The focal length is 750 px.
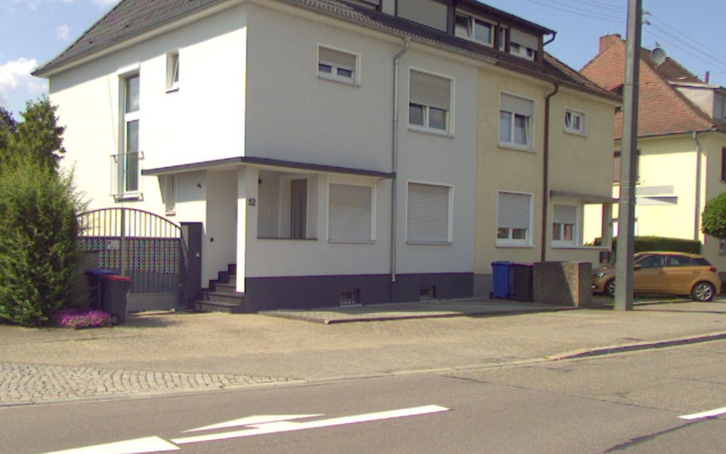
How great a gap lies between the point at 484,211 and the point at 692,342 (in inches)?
339

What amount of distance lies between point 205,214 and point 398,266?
17.7 ft

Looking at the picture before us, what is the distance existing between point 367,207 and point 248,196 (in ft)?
12.9

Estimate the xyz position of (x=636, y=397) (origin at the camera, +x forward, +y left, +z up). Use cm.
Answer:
(864, -291, -179)

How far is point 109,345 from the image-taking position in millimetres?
10705

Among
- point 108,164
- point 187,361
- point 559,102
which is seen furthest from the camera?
point 559,102

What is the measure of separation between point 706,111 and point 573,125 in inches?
507

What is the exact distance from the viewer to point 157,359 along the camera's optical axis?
387 inches

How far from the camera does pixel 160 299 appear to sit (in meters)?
16.4

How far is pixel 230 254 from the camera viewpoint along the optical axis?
17327 mm

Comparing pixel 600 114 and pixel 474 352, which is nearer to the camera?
pixel 474 352

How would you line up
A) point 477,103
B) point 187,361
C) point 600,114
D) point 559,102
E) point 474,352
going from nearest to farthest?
point 187,361, point 474,352, point 477,103, point 559,102, point 600,114

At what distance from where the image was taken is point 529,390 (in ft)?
29.2

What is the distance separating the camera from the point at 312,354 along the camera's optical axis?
1104 cm

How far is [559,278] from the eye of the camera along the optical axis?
21.8 metres

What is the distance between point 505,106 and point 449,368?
47.3 feet

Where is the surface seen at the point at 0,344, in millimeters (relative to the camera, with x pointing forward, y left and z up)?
(10246, 5310, -1653)

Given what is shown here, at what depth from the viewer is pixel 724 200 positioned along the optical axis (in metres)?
31.3

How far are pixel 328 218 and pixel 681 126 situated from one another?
76.5 ft

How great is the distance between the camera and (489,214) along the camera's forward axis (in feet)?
75.0

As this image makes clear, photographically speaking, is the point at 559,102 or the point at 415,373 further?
the point at 559,102

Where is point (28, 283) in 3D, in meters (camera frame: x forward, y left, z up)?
(12.15, 5.74, -0.93)
